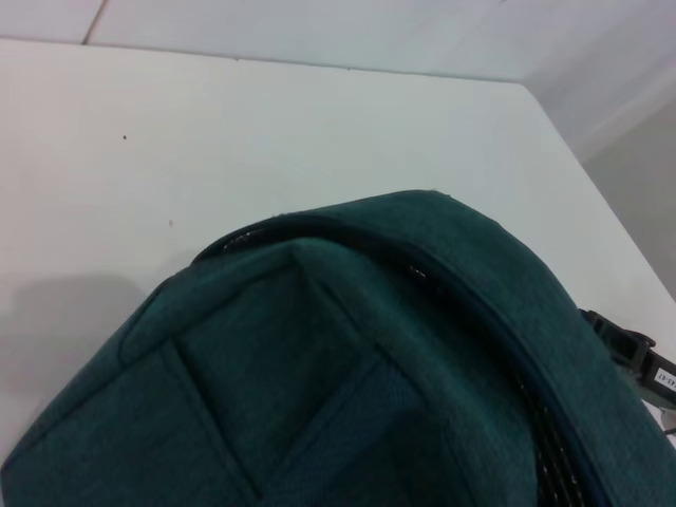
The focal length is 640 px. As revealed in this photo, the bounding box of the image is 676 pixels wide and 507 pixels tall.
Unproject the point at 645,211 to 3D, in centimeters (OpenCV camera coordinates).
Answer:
(68.4, -9.7, 141.3)

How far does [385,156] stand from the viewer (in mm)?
547

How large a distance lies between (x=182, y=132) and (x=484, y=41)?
0.371m

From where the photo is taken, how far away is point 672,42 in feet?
3.113

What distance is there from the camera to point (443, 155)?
610 mm

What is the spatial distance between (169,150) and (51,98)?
7.0cm

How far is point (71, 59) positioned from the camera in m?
0.381

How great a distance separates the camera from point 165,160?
388mm

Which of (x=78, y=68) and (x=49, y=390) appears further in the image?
(x=78, y=68)

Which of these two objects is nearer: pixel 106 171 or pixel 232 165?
pixel 106 171

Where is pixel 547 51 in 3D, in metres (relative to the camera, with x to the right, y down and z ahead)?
(0.251, -0.238, 0.752)

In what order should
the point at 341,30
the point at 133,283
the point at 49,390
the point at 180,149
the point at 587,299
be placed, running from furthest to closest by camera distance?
1. the point at 587,299
2. the point at 341,30
3. the point at 180,149
4. the point at 133,283
5. the point at 49,390

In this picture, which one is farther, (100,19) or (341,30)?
(341,30)

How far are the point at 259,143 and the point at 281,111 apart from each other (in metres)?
0.048

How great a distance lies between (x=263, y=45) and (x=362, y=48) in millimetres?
106

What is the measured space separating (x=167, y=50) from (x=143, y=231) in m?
0.151

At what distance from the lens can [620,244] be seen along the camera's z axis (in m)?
0.768

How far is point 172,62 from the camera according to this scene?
0.435m

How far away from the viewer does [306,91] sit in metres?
0.521

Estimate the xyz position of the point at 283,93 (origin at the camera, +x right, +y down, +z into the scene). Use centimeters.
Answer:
(-3.7, -12.6, 49.9)

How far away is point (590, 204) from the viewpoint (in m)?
0.774

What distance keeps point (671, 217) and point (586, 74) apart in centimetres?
63.7

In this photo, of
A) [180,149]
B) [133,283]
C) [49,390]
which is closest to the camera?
[49,390]
